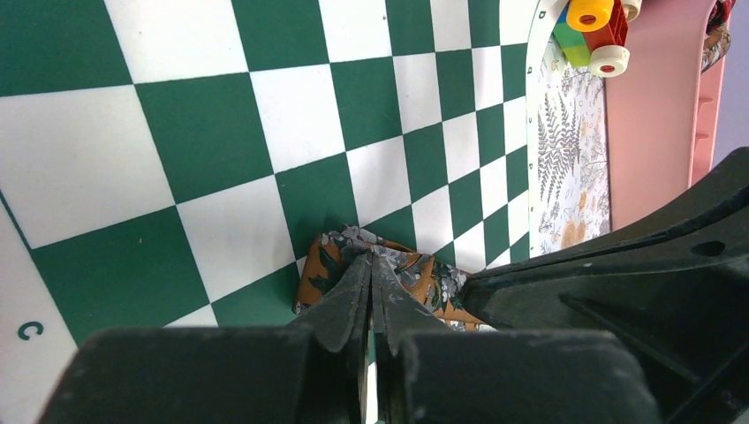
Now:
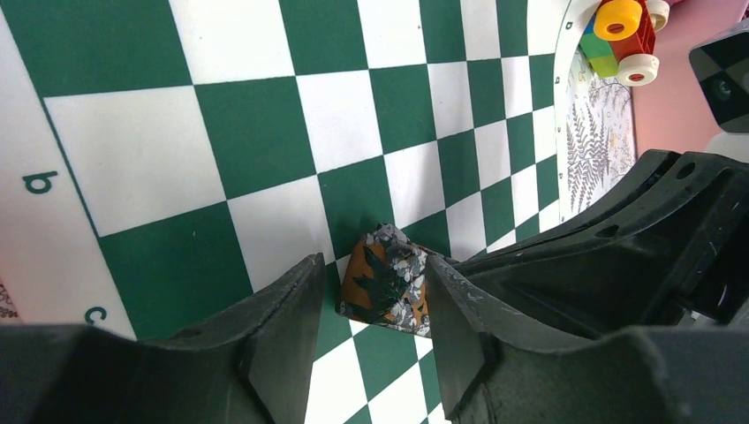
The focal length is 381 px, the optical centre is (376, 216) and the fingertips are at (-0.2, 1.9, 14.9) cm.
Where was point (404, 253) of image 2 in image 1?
[361, 252]
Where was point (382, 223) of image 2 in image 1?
[345, 222]
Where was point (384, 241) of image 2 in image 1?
[339, 241]
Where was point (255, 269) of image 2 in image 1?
[210, 275]
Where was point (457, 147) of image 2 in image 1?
[424, 141]
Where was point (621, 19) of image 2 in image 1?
[593, 11]
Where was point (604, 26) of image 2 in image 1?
[577, 17]
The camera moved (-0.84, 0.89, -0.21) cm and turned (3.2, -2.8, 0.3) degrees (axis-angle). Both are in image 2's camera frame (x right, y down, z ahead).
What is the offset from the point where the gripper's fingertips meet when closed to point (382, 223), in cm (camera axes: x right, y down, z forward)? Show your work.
Same point in image 1: (345, 222)
Lens distortion: small
With the camera's turn undone = (345, 222) rotated by (-3.2, 2.8, -0.3) degrees = (364, 243)
Disparity in y = 243 - 223 = 20 px
Pixels from centre = 243 - 216 = 27 px
Depth = (focal length * move down - pixels from centre * move ahead) / disparity = (381 * 0.89 - 27 * (-0.21)) / 20 = (339.09 - (-5.67)) / 20 = 344.76 / 20 = 17.2 cm
Right of the camera = (x - centre x) * depth / focal length = (382 - 376) * 17.2 / 381 = 0.3 cm
Down from the camera = (y - centre y) * depth / focal length = (223 - 216) * 17.2 / 381 = 0.3 cm
Offset = (right, down, depth) - fingertips = (0.3, 0.3, 17.2) - (-0.2, 1.9, 14.9) = (0.5, -1.6, 2.3) cm
Would closing now pinch that exact spot? no
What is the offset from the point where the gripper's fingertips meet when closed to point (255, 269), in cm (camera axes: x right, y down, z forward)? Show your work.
Same point in image 1: (210, 275)
Lens distortion: small
With the camera's turn undone = (210, 275) rotated by (-3.2, 2.8, -0.3) degrees = (231, 296)
Disparity in y = 296 - 269 = 27 px
Pixels from centre = 296 - 216 = 80 px
Depth = (focal length * move down - pixels from centre * move ahead) / disparity = (381 * 0.89 - 80 * (-0.21)) / 27 = (339.09 - (-16.8)) / 27 = 355.89 / 27 = 13.2 cm
Right of the camera = (x - centre x) * depth / focal length = (255 - 376) * 13.2 / 381 = -4.2 cm
Down from the camera = (y - centre y) * depth / focal length = (269 - 216) * 13.2 / 381 = 1.8 cm
Offset = (right, down, depth) - fingertips = (-4.2, 1.8, 13.2) - (-0.2, 1.9, 14.9) = (-4.0, -0.1, -1.7) cm
Would closing now pinch that exact spot? maybe
